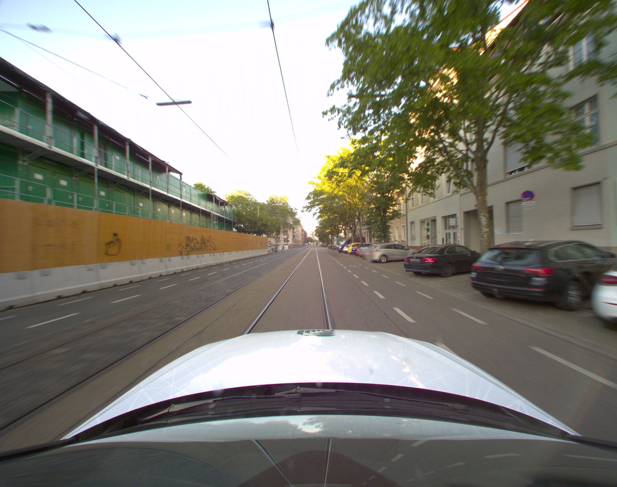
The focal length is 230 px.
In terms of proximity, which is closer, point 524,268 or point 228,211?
point 524,268

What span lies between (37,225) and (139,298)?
143 inches

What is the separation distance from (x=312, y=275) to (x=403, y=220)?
20409 mm

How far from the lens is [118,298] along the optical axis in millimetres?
7418

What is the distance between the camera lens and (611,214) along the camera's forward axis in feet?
27.3

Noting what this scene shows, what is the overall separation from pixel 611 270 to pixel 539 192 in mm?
9779

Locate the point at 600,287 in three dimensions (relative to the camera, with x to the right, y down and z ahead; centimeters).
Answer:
(468, 73, 375)

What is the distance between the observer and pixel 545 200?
10662 millimetres

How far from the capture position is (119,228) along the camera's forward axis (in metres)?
9.94

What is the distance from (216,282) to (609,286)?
10.8 m

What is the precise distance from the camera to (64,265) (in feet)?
25.7

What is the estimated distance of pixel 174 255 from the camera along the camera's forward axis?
543 inches

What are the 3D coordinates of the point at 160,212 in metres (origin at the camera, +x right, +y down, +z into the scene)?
(-14.00, -2.66, 21.22)

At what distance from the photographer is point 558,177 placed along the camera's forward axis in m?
10.1

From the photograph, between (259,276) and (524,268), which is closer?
(524,268)

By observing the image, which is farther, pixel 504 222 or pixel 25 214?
pixel 504 222

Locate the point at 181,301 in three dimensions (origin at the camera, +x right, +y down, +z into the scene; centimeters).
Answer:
(-379, 169, 664)

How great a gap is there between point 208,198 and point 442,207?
2978cm

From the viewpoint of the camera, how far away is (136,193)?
1793cm

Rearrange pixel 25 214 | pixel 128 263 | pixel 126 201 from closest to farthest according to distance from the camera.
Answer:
pixel 25 214 < pixel 128 263 < pixel 126 201

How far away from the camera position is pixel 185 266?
1481cm

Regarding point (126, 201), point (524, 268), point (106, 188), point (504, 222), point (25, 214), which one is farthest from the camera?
point (126, 201)

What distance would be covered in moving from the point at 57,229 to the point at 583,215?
63.3 feet
